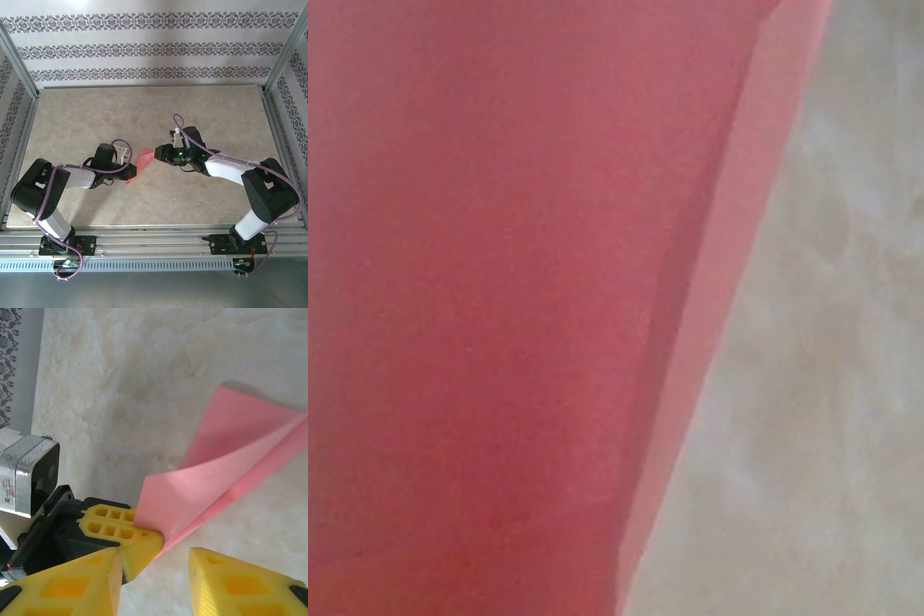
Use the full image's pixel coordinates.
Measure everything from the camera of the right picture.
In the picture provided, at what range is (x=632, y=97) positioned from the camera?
0.457 ft

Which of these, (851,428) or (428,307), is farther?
(851,428)

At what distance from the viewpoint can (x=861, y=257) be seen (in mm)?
164

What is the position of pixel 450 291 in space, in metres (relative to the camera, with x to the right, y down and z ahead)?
(-0.019, -0.002, 0.114)

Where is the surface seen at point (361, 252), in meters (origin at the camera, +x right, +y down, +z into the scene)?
(-0.028, -0.006, 0.108)

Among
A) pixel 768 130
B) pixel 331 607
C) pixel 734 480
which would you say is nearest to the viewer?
pixel 331 607

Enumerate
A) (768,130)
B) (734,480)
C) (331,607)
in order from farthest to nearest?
(768,130)
(734,480)
(331,607)

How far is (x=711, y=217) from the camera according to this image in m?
0.144

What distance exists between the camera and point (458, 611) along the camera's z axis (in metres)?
0.106

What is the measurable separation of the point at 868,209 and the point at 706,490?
0.062 meters

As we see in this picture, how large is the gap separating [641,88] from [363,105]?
0.045 m

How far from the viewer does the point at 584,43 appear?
13.6cm

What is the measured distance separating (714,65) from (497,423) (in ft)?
0.226

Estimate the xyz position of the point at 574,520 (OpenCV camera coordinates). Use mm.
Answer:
(-5, 26, 119)

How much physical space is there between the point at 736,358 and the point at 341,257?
60 millimetres

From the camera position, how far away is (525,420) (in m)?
0.117

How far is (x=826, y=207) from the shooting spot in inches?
6.34

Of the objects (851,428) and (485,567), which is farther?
(851,428)

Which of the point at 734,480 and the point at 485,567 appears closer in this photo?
the point at 485,567

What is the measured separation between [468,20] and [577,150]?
0.021 m

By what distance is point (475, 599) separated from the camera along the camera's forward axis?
10.8cm

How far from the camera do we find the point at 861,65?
0.175 meters

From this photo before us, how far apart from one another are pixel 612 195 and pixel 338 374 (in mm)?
47
